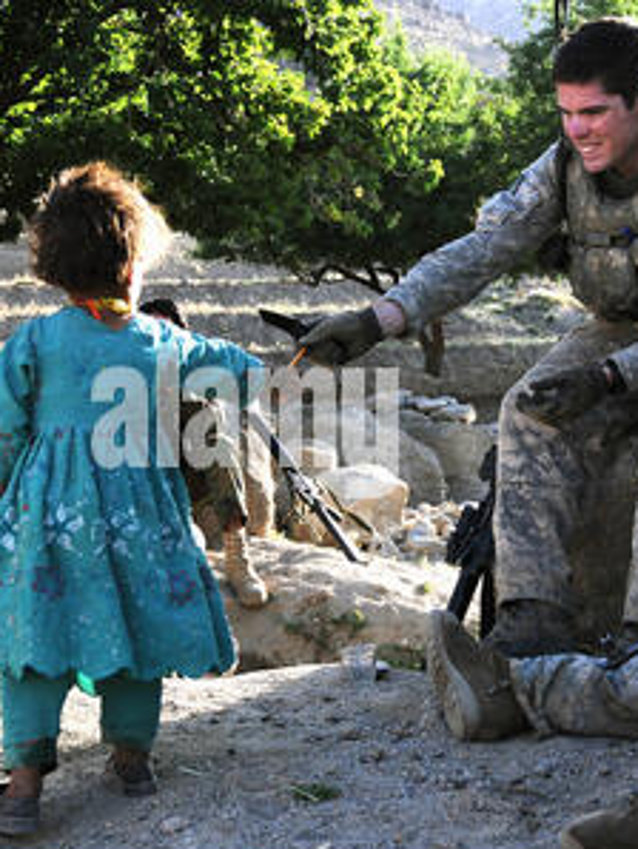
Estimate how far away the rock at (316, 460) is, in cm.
1220.3
